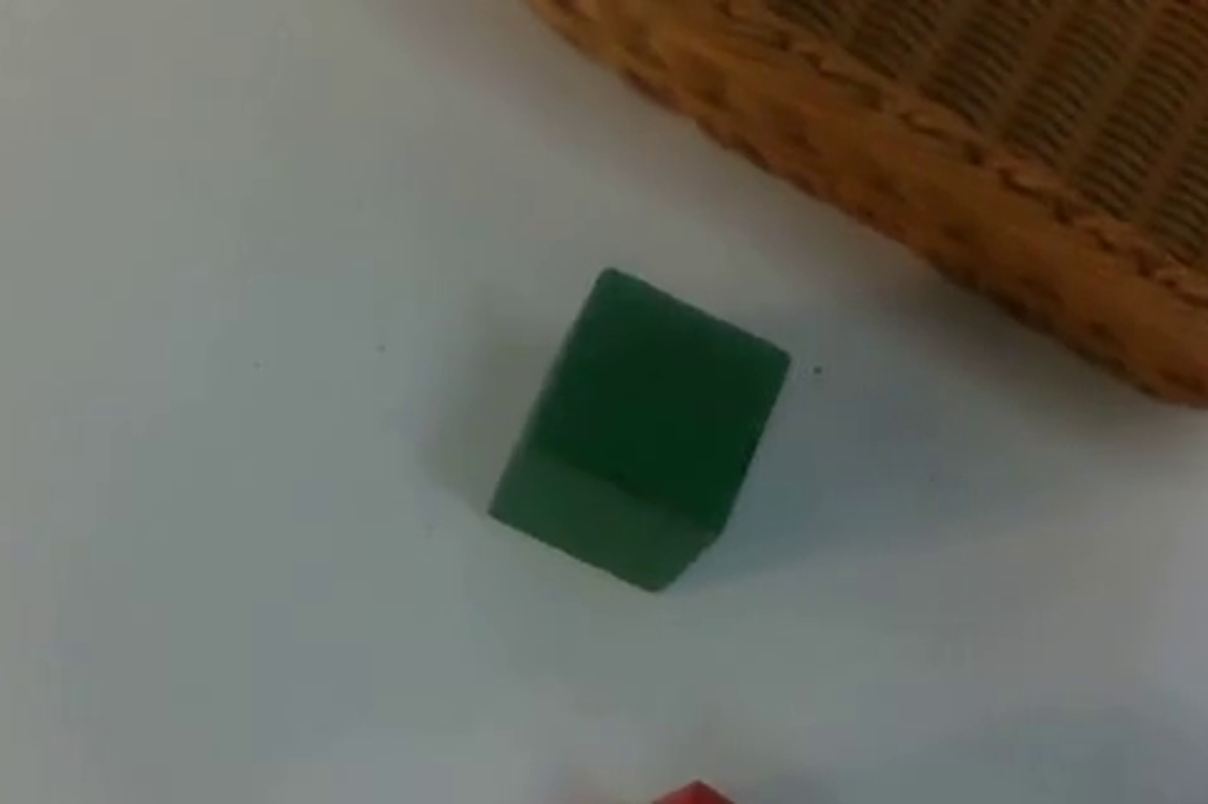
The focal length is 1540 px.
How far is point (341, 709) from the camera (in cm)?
36.6
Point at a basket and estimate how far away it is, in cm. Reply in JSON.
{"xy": [1062, 147], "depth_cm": 43.1}
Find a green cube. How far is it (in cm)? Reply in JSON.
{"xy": [646, 424], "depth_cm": 34.3}
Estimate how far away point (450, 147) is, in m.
0.411
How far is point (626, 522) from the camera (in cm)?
35.4
